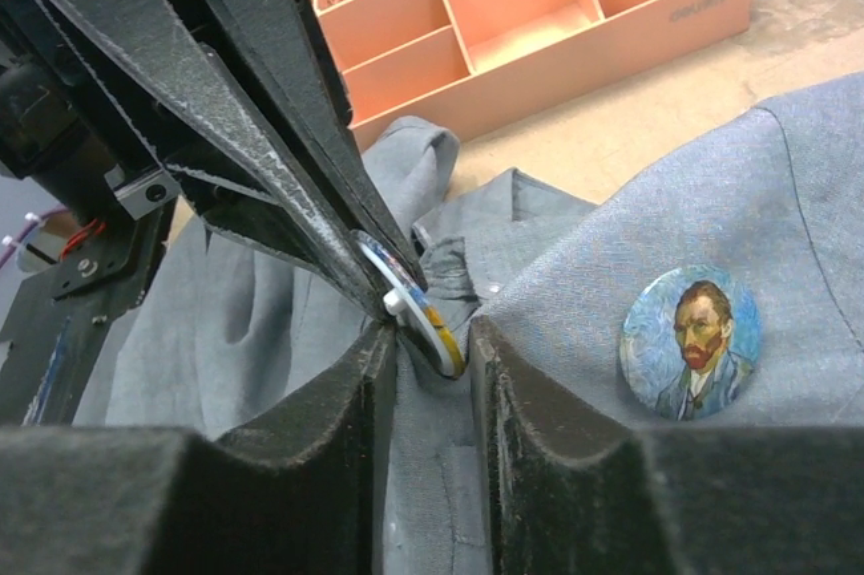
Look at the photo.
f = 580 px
How far should I advance the hand so its fingertips are level with the thin round disc brooch located at (691, 323), in m? No need to be exact. Number only.
Answer: 0.02
In the left-right direction, how far is the thin round disc brooch located at (691, 323) from the fingers, in m? No need to be exact. Number only. Count right as positive.
Answer: 0.08
